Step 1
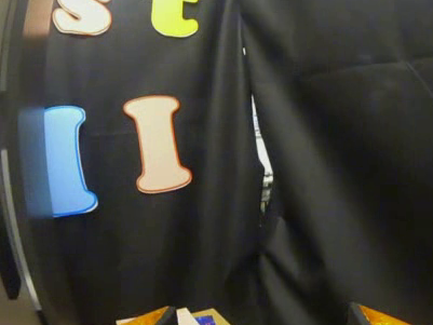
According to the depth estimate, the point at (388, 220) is 27.3 in from the camera.
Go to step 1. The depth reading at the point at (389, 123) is 25.9 in.
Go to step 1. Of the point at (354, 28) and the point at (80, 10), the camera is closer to the point at (354, 28).
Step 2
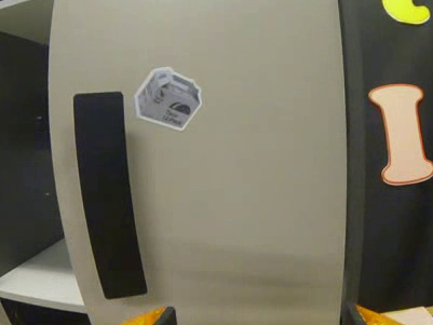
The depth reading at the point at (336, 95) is 11.8 in.
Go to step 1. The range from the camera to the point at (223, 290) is 41.4 in.
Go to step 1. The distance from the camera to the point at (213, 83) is 44.2 in.
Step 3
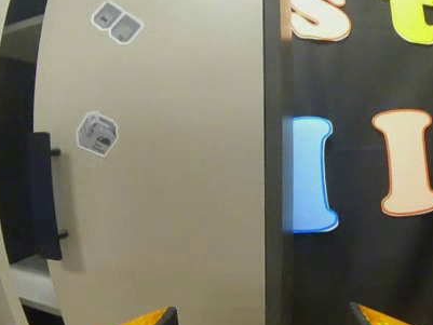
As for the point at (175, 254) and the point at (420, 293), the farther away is the point at (420, 293).
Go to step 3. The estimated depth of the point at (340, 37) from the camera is 33.2 in.
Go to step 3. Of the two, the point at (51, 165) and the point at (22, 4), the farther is the point at (22, 4).
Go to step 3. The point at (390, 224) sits 30.6 in from the camera.
